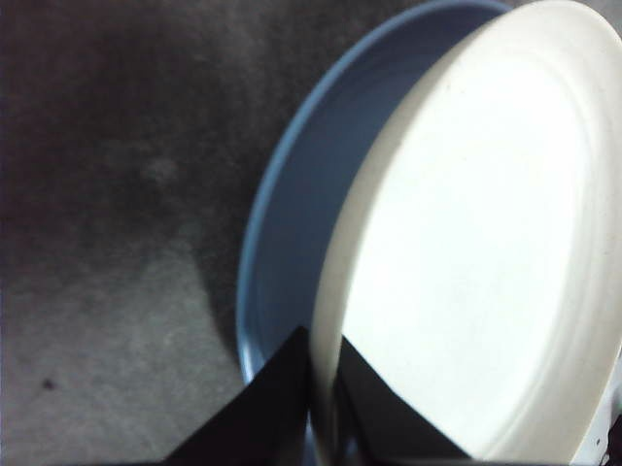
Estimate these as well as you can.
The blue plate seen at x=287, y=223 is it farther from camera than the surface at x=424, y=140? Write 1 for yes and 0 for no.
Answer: 1
